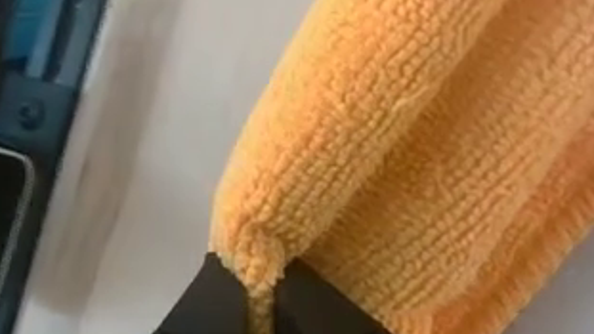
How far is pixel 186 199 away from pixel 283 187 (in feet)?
0.185

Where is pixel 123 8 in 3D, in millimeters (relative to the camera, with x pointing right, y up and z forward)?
(-47, 43, 161)

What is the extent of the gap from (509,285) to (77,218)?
10.4 cm

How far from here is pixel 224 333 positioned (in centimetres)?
7.4

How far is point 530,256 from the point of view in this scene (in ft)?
0.389

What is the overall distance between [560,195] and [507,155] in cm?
1.6

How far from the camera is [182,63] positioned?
0.153 m

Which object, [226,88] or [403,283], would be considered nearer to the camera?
[403,283]

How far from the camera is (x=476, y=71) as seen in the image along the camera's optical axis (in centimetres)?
10.9

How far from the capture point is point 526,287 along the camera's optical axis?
119mm

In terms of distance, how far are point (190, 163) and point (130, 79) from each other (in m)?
0.030

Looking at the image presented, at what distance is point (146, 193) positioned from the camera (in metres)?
0.152

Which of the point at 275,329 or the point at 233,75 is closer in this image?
the point at 275,329

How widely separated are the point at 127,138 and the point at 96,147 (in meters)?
0.010

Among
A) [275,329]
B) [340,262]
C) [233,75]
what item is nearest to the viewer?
[275,329]

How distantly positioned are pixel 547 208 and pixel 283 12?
6.9 cm

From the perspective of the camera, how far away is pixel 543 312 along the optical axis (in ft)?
0.396

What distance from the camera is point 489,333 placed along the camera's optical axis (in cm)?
11.9

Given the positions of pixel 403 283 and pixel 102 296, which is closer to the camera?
pixel 403 283

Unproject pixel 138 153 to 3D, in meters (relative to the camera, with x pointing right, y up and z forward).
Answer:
(-0.041, 0.003, 0.155)

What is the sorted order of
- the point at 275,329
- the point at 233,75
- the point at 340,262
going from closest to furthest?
1. the point at 275,329
2. the point at 340,262
3. the point at 233,75

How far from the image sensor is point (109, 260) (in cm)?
15.4

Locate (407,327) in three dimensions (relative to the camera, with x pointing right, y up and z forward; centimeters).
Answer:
(1.8, -2.7, 10.9)
